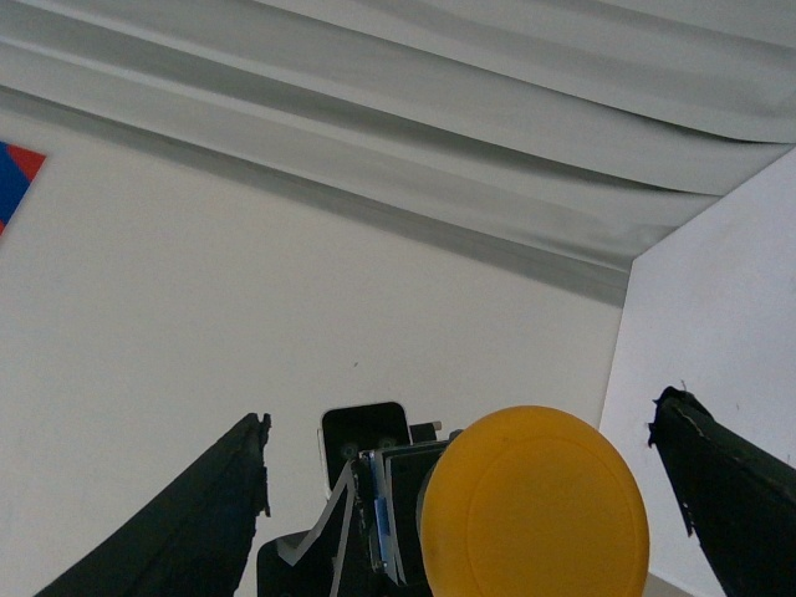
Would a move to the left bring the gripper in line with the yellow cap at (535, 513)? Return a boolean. False
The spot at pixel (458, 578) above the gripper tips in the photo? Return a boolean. False
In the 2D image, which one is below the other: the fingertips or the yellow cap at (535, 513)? The yellow cap at (535, 513)
